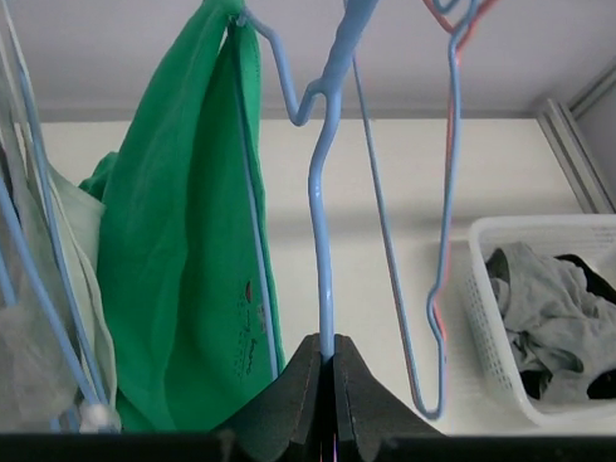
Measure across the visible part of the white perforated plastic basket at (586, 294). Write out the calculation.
True span ≈ 27.3 cm
Edge pixels: (570, 215), (611, 413)
Apparent span = √((611 − 570)² + (413 − 215)²) = 202 px
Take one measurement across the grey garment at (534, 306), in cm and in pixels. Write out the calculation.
True span ≈ 19.7 cm
Edge pixels: (489, 260), (599, 374)
Apparent span = √((599 − 489)² + (374 − 260)²) = 158 px
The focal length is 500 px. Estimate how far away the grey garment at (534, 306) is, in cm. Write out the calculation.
Depth = focal length × true span ÷ apparent span = 500 × 19.7 ÷ 158 = 62.3 cm
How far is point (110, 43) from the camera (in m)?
0.574
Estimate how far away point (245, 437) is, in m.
0.074
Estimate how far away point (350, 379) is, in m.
0.104
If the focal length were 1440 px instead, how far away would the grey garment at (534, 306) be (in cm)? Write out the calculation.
Depth = focal length × true span ÷ apparent span = 1440 × 19.7 ÷ 158 = 179.5 cm
